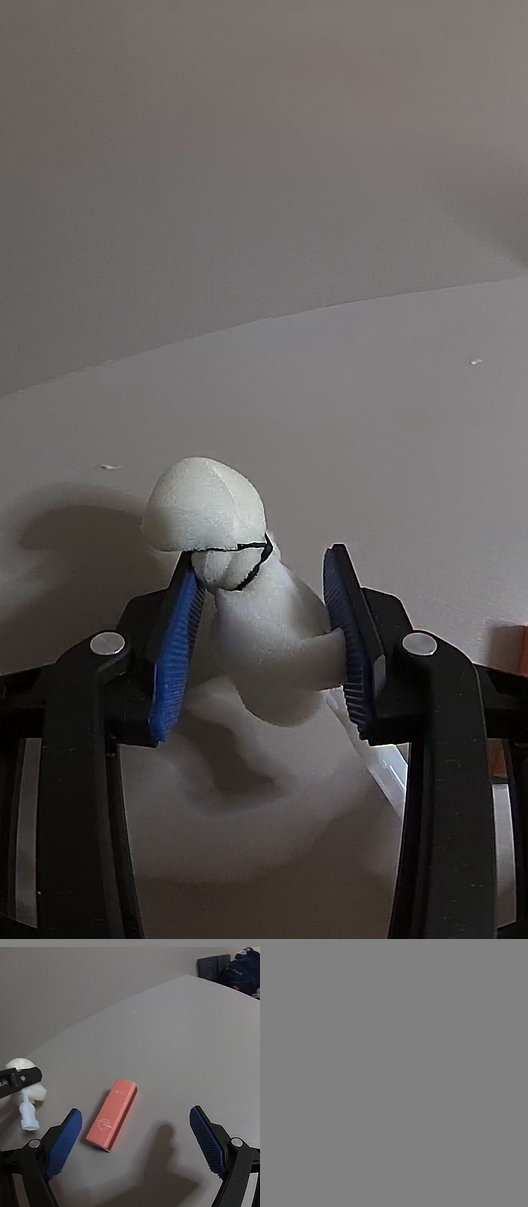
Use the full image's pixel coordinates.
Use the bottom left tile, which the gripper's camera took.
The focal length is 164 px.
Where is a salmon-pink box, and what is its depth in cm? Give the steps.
Location: (111, 1115)
Endpoints: (100, 1108), (125, 1119)
Size in the image = sqrt((125 - 100)^2 + (1119 - 1108)^2) = 27 px
Actual size: about 2.4 cm
Distance = focal length * actual size / size in the image = 164 * 2.4 / 27 = 14.6 cm
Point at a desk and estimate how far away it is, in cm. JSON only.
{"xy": [214, 1047], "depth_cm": 18.3}
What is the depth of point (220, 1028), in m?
0.20
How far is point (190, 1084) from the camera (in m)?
0.16
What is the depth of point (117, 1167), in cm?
12.0
